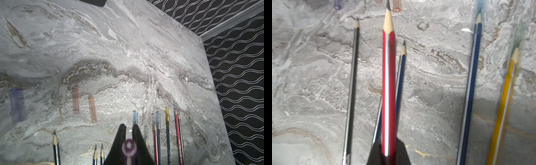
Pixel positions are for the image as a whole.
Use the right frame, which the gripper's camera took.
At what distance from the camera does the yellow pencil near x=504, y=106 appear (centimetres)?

15.2

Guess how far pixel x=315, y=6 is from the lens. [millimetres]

281

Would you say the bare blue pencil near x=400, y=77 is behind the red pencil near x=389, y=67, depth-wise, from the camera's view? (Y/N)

Y

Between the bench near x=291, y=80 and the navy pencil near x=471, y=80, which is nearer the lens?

navy pencil

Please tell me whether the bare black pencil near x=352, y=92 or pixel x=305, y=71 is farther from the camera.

pixel x=305, y=71

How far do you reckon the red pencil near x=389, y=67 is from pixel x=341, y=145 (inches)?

5.8

